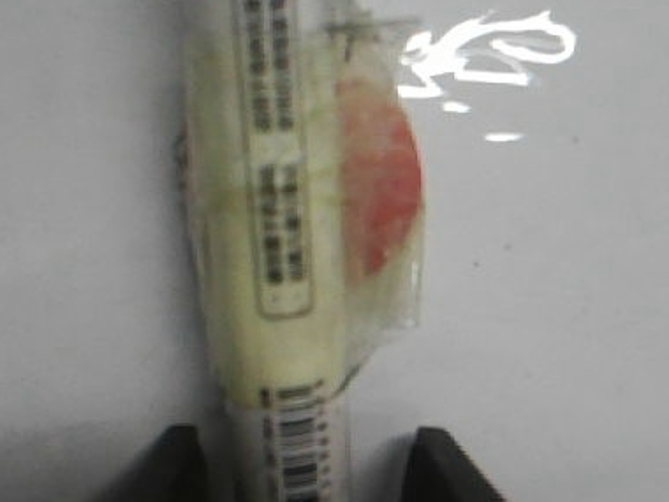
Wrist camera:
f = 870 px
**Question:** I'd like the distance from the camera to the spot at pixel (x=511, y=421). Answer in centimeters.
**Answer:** Approximately 12.8 centimeters.

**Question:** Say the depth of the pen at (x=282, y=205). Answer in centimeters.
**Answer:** Approximately 8.6 centimeters.

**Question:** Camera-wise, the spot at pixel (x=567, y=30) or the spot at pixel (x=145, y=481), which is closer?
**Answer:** The spot at pixel (x=145, y=481).

